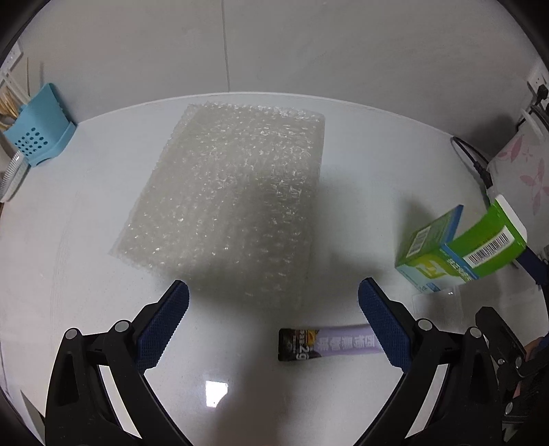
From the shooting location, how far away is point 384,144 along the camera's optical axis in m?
0.234

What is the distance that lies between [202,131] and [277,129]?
0.089 meters

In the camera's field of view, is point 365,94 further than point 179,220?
Yes

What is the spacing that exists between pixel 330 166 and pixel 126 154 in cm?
24.9

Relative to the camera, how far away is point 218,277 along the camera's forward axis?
0.163 m

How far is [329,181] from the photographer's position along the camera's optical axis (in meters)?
0.204

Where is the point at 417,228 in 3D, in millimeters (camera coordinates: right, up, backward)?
(157, -3, -190)

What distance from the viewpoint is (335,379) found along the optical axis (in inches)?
5.25

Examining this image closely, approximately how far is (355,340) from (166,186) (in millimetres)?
225

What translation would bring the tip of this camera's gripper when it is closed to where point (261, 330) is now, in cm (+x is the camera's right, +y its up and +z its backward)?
(-0.8, -4.6, -1.8)

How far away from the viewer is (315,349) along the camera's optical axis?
0.452 feet

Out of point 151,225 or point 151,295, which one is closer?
point 151,295

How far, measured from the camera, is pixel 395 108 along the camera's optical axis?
0.838ft

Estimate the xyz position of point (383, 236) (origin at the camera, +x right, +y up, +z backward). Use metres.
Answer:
(0.107, -0.011, -0.184)

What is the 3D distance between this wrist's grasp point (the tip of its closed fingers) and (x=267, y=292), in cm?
3.5

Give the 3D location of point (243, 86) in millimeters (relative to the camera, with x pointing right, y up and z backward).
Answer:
(-41, 195, -249)

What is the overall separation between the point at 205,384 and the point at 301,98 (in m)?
0.346

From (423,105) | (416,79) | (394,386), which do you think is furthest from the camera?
(423,105)

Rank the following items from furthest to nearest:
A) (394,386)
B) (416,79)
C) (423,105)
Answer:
(423,105)
(416,79)
(394,386)

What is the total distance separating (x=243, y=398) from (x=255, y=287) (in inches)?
3.79

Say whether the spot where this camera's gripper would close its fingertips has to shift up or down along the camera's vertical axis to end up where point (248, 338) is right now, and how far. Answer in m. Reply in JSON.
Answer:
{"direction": "down", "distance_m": 0.052}

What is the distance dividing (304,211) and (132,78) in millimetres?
313

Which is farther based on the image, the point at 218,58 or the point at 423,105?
the point at 423,105

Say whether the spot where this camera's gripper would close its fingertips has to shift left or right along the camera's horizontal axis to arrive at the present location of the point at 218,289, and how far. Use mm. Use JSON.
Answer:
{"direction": "left", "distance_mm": 43}

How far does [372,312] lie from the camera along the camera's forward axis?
89 mm

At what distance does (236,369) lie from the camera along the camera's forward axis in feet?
0.442

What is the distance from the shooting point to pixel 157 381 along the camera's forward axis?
0.122 meters
